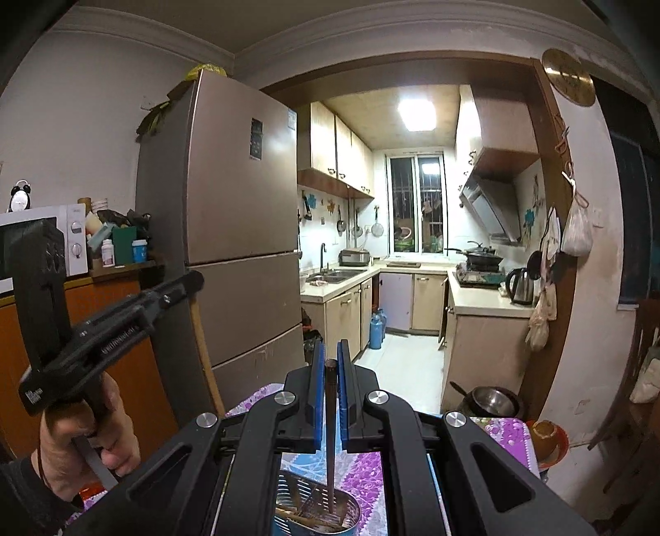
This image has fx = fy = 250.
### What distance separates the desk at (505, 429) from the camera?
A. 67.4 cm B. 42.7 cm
B.

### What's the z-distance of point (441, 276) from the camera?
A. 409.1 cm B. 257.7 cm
B.

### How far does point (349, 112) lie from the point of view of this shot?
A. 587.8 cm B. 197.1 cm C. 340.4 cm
B.

